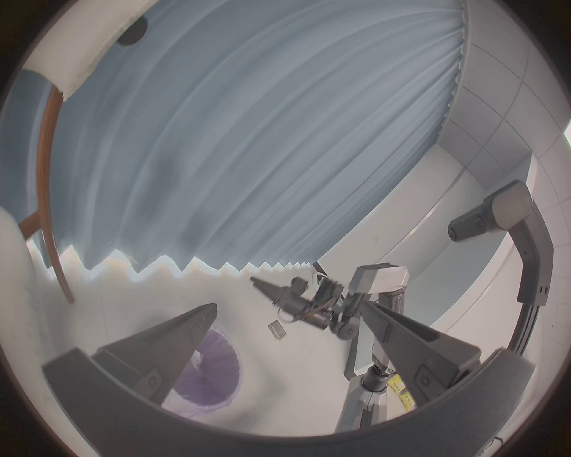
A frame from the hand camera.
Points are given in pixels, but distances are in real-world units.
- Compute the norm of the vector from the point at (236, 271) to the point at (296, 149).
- 33.2 inches
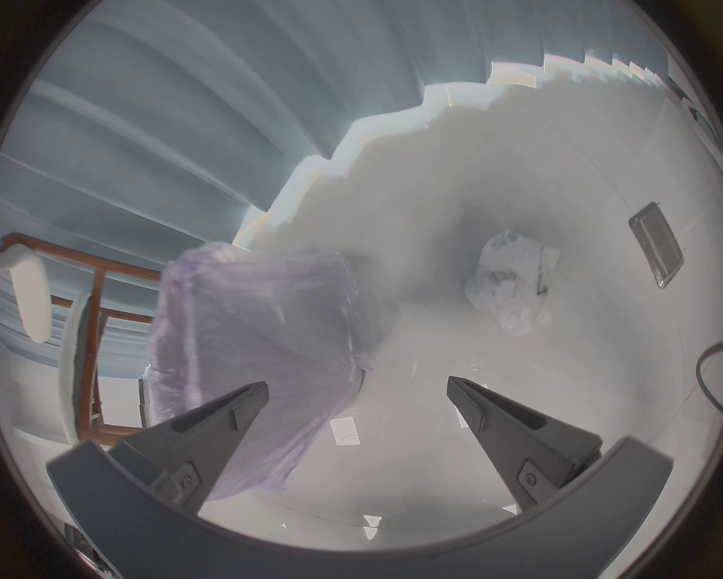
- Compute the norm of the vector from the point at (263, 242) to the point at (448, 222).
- 19.1 inches
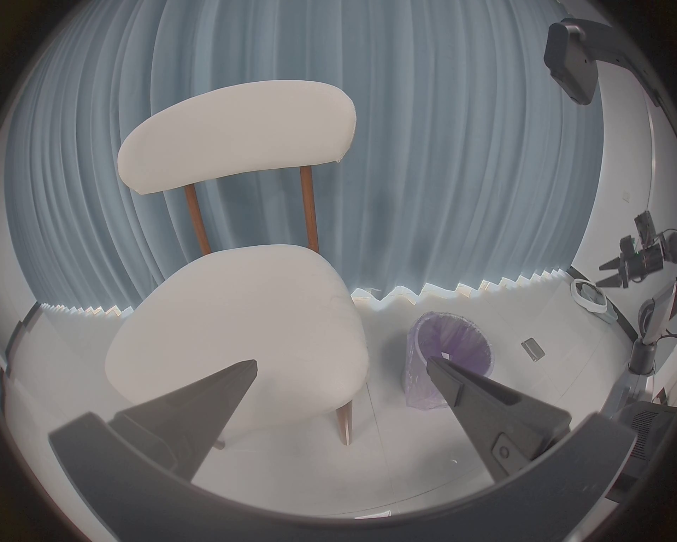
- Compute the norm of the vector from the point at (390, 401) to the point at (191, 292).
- 24.7 inches
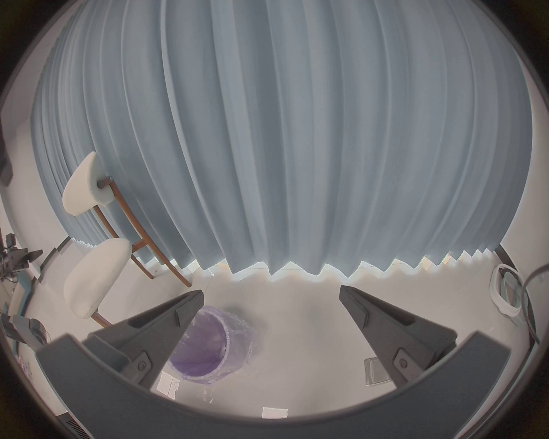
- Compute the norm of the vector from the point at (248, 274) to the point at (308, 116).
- 31.2 inches
